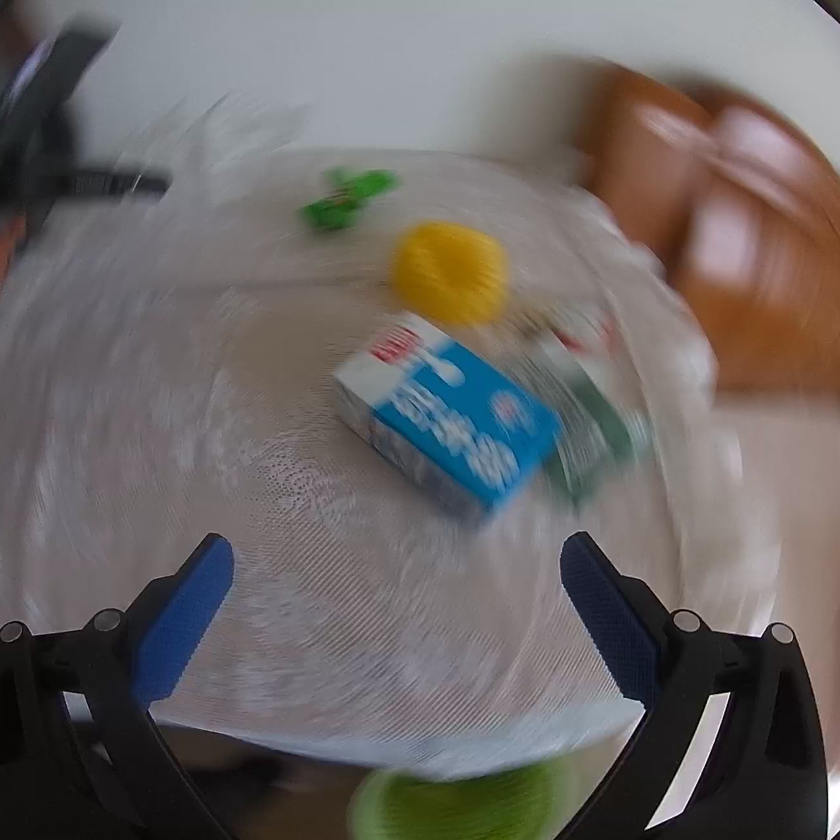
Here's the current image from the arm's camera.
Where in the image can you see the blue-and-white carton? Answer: [453, 420]
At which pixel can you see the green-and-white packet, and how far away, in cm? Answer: [598, 414], 19.6 centimeters
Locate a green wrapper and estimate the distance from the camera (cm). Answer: [346, 197], 28.5 centimeters
